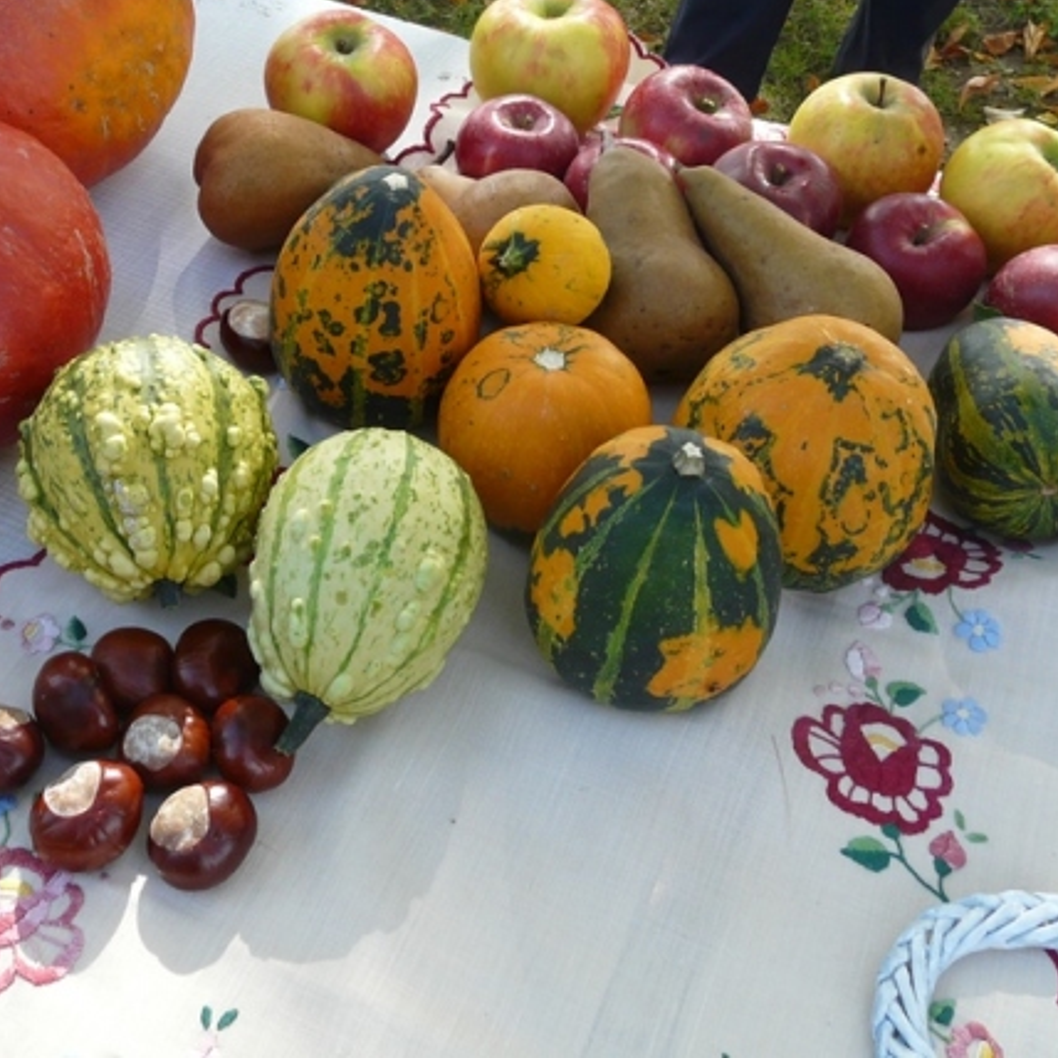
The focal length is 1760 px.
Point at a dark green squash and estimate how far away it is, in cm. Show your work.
Location: (656, 572)
Edge pixels: (616, 705), (698, 433)
Apparent size = √((698 - 616)² + (705 - 433)²) = 284 px
True size ≈ 10.1 cm
Distance from the camera = focal length · true size / apparent size = 1760 · 10.1 / 284 = 62.6 cm
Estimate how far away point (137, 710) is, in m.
0.64
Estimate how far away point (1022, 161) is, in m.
0.83
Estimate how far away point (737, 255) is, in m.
0.77
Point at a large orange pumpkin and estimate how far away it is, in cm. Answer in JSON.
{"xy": [18, 8], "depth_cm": 79.9}
